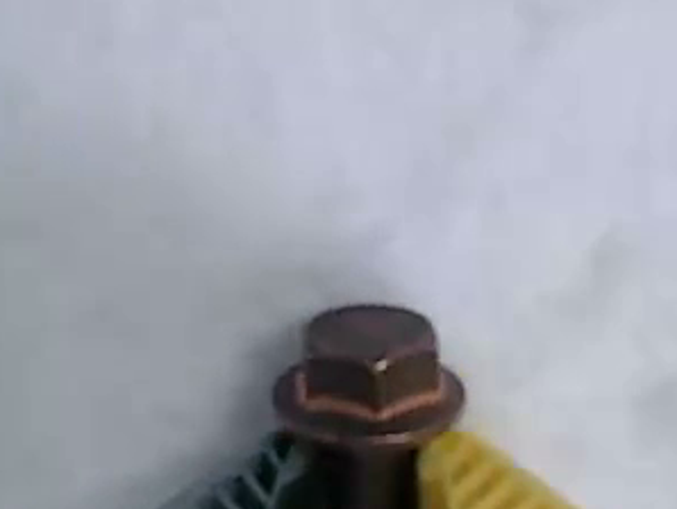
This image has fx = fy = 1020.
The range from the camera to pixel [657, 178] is 11 cm.
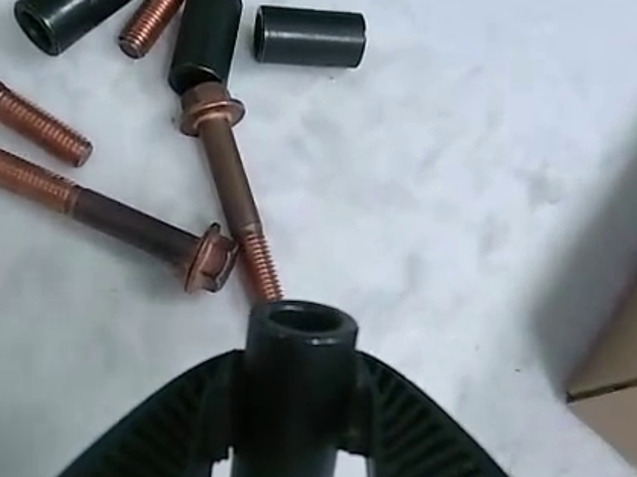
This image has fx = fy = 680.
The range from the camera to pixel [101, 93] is 21 cm.
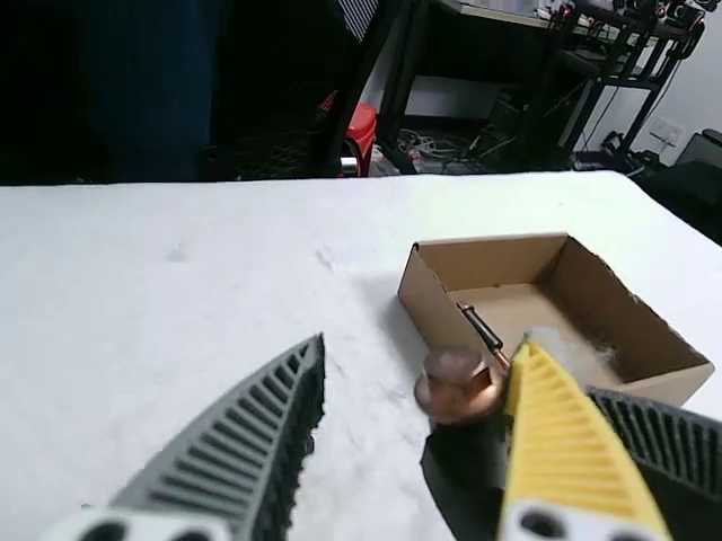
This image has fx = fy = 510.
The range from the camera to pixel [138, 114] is 47 cm.
